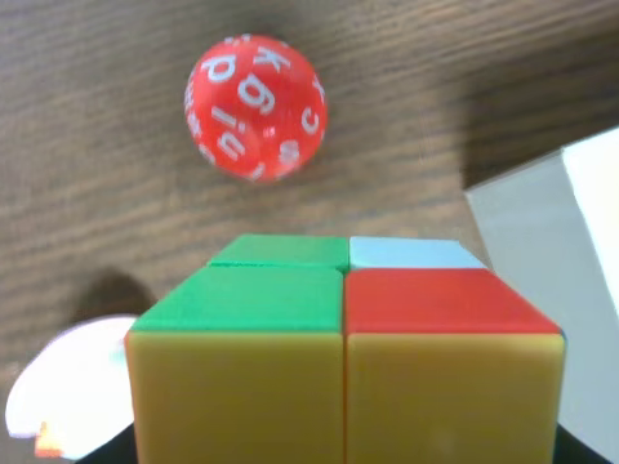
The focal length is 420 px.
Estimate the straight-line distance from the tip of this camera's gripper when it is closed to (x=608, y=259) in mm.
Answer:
90

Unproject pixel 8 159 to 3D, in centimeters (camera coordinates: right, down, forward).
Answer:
(-16.3, -4.0, 23.8)

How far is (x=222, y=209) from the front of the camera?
0.230 meters

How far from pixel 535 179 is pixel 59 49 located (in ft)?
0.822

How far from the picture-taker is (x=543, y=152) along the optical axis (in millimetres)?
220

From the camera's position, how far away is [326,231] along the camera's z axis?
22.6cm

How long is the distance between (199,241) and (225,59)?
99mm

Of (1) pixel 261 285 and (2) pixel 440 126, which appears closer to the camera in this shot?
(1) pixel 261 285

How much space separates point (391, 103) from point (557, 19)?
4.13 inches

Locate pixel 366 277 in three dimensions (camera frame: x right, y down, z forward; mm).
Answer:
(11, 8, 76)

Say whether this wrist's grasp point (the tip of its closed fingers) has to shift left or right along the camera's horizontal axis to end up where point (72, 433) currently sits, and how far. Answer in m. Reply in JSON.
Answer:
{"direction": "left", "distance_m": 0.104}

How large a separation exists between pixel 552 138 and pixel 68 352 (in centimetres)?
25.9

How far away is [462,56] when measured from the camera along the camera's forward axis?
0.224m

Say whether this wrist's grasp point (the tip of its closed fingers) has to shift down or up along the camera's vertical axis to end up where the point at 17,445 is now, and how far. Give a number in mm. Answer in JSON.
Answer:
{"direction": "down", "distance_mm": 80}

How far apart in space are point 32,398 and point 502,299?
19.4 cm

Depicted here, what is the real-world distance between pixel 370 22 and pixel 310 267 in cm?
19.3

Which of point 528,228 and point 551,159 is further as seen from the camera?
point 528,228

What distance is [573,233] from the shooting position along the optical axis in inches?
5.07

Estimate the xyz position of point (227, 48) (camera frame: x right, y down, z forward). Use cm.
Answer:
(-3.3, -7.6, 17.4)

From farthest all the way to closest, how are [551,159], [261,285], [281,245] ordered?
1. [551,159]
2. [281,245]
3. [261,285]

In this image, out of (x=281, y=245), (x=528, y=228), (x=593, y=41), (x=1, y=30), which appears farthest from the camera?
(x=1, y=30)

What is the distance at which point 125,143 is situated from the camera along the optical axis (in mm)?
234

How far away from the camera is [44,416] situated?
0.179 metres

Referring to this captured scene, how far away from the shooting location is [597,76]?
0.719 feet

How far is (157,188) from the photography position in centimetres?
23.3

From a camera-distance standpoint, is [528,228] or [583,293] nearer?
[583,293]

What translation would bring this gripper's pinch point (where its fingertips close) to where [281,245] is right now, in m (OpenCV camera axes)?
(-0.012, -0.031, 0.004)
